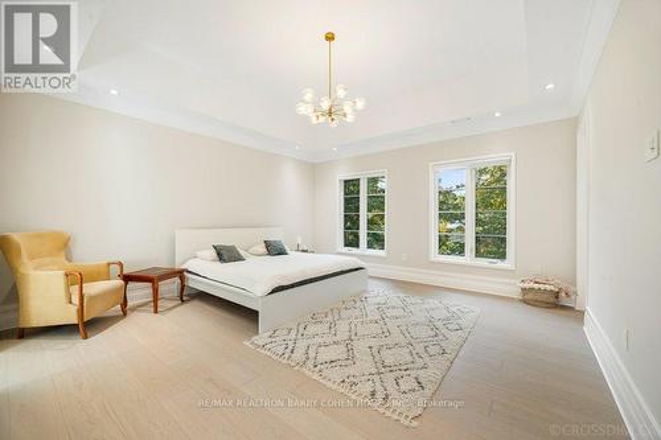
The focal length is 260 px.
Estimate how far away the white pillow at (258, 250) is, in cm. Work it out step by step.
Edges: (247, 251), (267, 251)
True span ≈ 35.0 cm
Apparent span = 267 - 247 = 20 px
Distance = focal length × true span / apparent span = 260 × 35.0 / 20 = 455.0 cm
